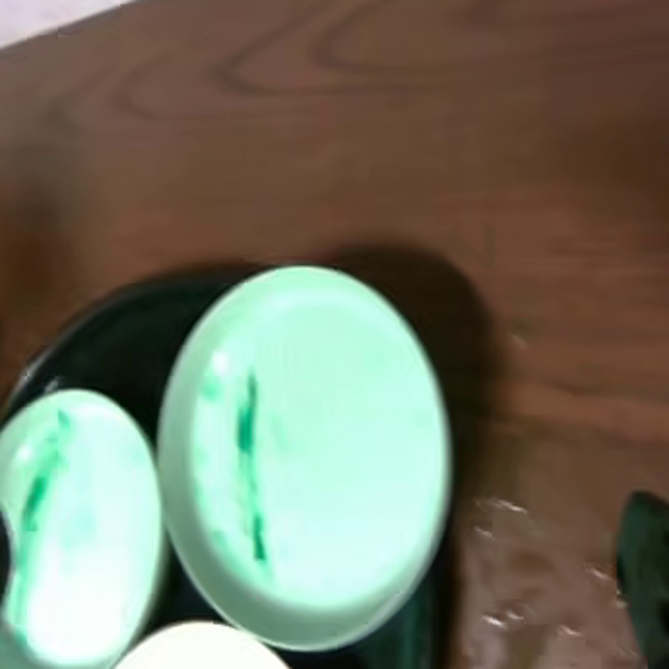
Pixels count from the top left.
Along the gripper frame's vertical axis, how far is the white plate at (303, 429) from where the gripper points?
It's 12.3 cm down.
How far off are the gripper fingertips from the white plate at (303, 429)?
24.4 cm, roughly.
